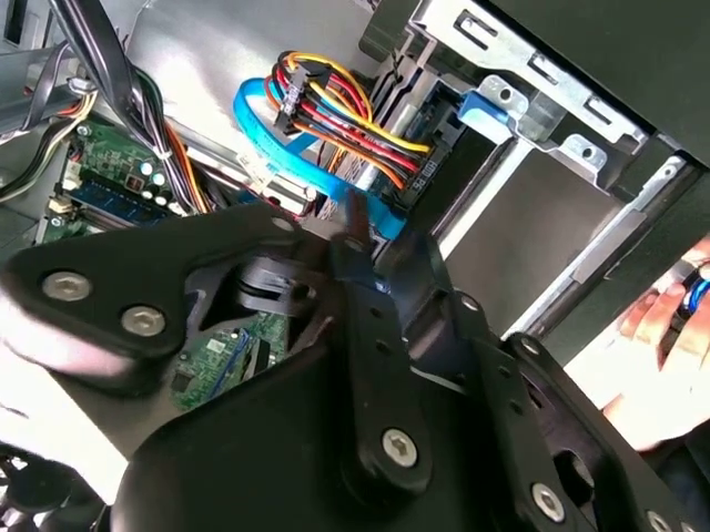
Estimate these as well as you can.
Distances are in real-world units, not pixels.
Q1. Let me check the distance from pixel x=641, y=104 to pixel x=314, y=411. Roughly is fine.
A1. 0.12 m

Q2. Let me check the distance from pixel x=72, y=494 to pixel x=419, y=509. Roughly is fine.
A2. 0.34 m

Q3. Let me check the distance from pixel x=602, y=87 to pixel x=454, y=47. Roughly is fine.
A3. 0.04 m

